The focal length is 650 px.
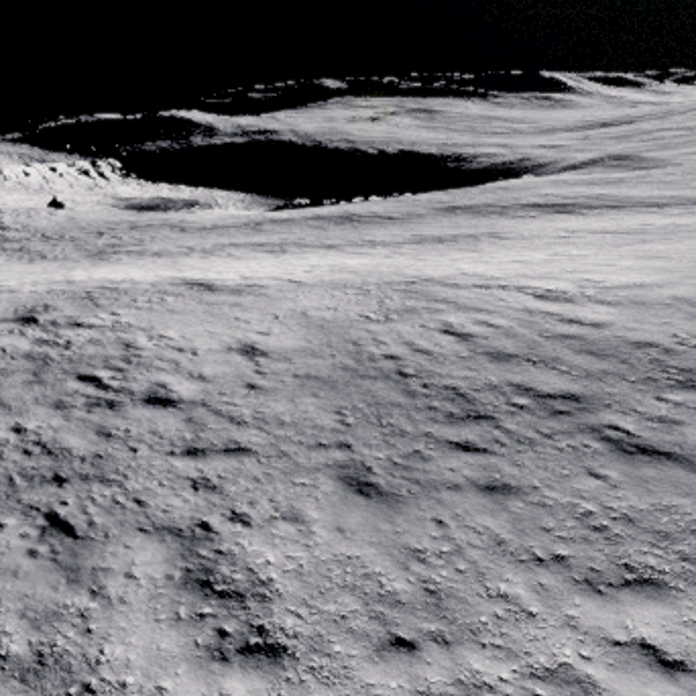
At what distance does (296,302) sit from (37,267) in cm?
2651

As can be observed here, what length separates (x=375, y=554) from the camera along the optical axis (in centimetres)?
841

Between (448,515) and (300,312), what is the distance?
10.3 metres

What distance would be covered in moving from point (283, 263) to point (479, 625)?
85.8ft

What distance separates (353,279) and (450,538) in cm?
1580

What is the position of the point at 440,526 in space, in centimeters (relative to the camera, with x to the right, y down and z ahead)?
(110, 215, 890)

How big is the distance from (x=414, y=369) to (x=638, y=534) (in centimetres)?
581

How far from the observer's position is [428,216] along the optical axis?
53.8 meters

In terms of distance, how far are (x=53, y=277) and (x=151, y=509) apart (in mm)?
23962

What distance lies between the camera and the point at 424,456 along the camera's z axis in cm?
1050

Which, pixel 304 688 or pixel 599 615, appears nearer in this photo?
pixel 304 688

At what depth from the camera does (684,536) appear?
28.3 ft

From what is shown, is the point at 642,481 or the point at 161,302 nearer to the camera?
the point at 642,481

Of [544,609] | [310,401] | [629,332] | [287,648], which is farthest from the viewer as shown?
[629,332]

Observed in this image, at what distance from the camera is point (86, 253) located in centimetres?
4615

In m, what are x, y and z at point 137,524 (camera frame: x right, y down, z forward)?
(-2.87, 2.30, 9.03)

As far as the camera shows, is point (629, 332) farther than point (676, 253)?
No

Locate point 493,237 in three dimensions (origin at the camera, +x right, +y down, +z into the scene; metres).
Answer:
(8.75, -7.03, 40.45)

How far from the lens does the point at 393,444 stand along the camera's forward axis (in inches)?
428

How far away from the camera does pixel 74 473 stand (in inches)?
404

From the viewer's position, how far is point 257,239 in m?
47.8

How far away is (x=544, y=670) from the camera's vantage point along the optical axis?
6820mm

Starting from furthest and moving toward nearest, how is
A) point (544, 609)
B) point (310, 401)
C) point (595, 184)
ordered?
point (595, 184)
point (310, 401)
point (544, 609)
